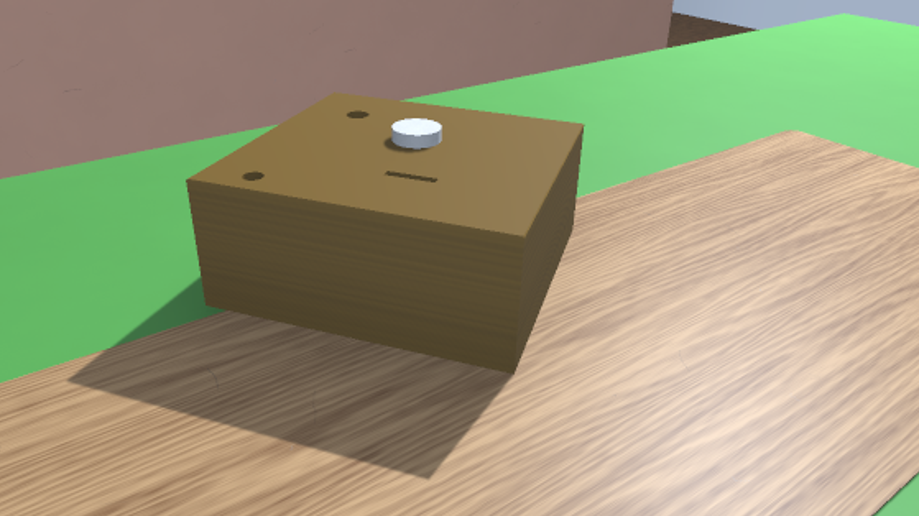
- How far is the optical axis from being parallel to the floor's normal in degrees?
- About 60°.
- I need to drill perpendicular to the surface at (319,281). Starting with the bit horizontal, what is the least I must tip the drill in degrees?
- About 0°.
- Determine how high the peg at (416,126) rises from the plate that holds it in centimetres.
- About 0.6 cm.
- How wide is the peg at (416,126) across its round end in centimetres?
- About 2.3 cm.
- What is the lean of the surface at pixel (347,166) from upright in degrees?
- About 90°.
